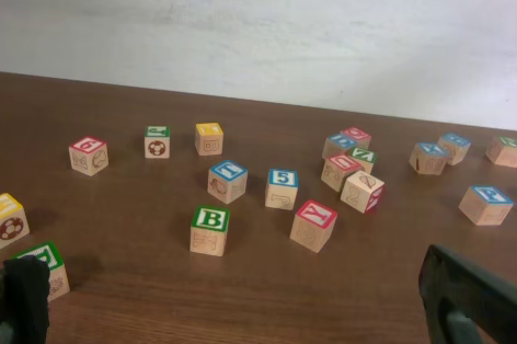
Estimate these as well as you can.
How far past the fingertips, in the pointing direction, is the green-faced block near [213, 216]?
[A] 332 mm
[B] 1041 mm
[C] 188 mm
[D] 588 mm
C
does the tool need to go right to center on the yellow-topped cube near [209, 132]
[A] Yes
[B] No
B
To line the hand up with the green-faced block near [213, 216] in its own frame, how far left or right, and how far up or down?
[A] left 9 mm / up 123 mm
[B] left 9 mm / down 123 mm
B
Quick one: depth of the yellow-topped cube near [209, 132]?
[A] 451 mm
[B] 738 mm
A
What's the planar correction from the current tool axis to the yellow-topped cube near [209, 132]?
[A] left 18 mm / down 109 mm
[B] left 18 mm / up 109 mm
A
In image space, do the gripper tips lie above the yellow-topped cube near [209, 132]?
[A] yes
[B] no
B
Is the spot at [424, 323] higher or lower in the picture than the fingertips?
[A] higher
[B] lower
B
